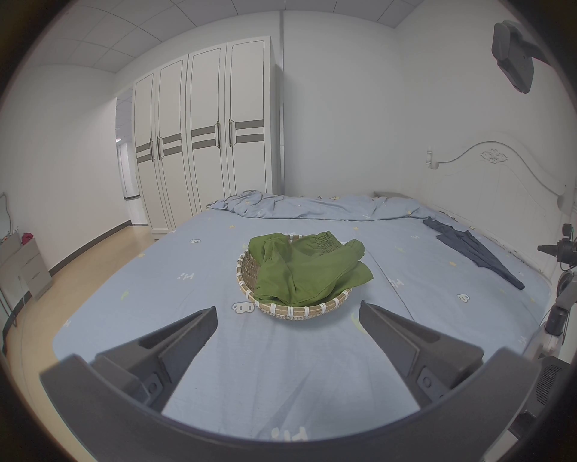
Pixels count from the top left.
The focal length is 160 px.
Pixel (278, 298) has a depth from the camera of 0.25 m.
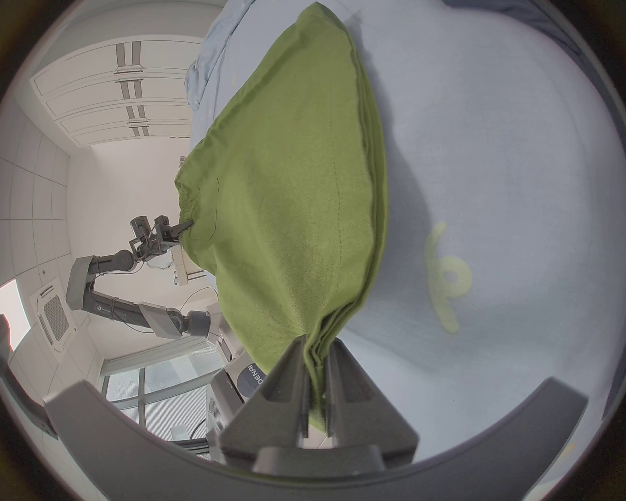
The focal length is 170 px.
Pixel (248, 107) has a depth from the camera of 0.15 m.
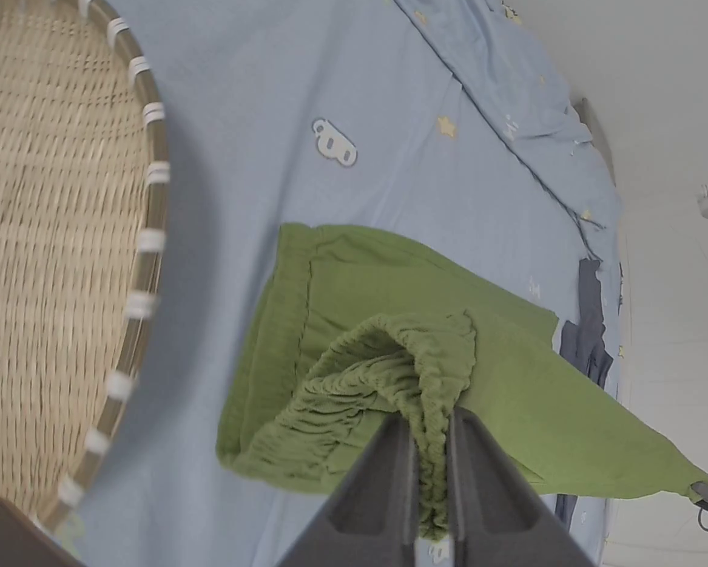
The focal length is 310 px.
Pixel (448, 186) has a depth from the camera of 0.37 m.
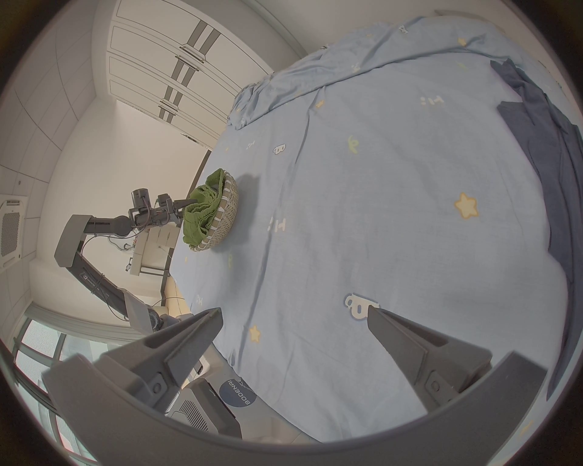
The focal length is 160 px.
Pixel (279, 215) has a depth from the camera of 0.35 m.
